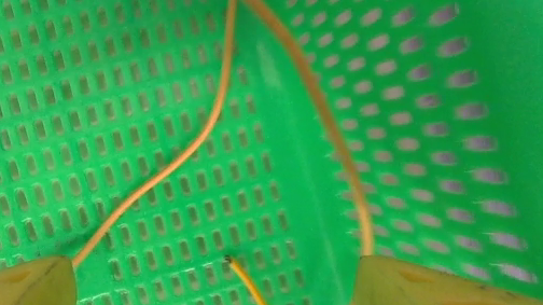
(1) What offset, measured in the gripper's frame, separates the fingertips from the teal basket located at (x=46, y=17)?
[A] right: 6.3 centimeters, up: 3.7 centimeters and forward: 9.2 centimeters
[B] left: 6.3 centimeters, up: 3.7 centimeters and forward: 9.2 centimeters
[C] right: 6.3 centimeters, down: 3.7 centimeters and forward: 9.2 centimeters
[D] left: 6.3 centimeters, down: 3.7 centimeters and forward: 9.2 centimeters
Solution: [B]
